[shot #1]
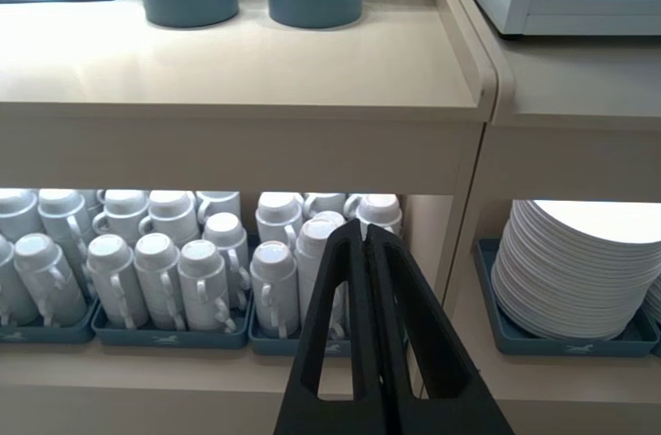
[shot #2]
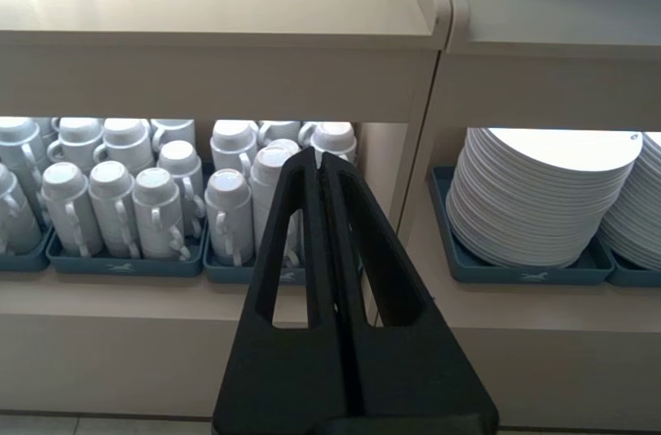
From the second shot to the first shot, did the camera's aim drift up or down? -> up
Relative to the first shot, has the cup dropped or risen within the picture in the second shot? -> risen
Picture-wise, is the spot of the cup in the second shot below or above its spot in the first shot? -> above
